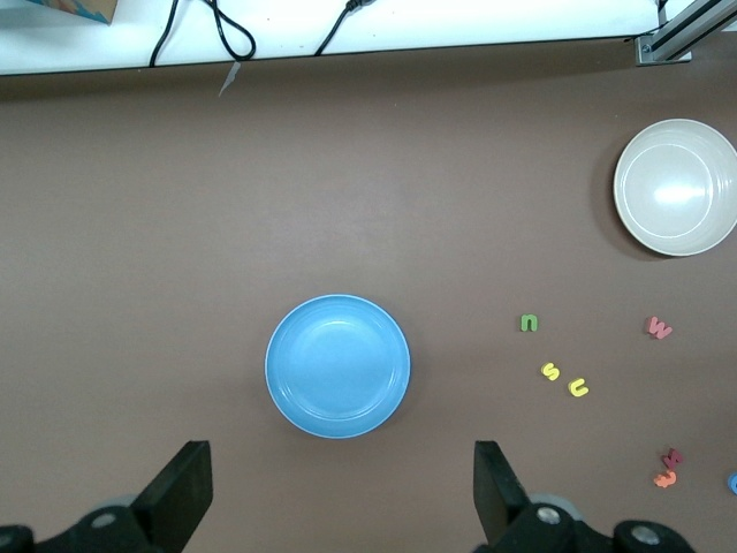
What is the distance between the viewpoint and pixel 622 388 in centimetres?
65.8

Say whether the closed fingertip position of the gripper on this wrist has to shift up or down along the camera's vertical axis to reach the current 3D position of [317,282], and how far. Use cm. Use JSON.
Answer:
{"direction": "up", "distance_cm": 6.0}

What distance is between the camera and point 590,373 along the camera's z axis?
655mm

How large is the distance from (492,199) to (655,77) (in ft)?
1.011

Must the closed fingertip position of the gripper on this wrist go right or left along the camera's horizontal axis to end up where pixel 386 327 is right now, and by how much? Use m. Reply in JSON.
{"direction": "right", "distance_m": 0.030}

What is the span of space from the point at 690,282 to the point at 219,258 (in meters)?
0.692

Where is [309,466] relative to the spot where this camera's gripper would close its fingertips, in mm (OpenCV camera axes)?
(-79, 201, 470)

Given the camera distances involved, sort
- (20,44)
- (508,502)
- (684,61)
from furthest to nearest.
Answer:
1. (684,61)
2. (20,44)
3. (508,502)

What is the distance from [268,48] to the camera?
63.0 centimetres

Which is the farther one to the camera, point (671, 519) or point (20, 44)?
point (671, 519)

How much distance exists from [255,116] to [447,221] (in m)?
0.311

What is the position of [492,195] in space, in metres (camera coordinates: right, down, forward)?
(0.174, -0.125, 0.645)

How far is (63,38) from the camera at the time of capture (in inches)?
24.28

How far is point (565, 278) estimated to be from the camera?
0.652 meters

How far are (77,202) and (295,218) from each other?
303 mm

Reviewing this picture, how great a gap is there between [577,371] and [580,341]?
1.75 inches

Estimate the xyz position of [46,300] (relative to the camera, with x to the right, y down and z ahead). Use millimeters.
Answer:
(-452, 26, 614)

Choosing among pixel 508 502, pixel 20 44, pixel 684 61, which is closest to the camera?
pixel 508 502

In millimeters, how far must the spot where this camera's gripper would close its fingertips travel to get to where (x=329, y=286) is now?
477

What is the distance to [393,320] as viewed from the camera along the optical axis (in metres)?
0.618

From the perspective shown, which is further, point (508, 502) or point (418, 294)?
point (418, 294)

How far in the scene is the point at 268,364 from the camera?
61.0 cm

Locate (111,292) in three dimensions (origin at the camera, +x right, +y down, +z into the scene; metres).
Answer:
(-0.364, 0.015, 0.619)

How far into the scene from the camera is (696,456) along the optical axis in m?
0.664

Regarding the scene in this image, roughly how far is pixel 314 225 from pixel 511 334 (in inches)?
12.79

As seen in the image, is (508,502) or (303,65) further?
(303,65)

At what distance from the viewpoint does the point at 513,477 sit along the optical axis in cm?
12.3
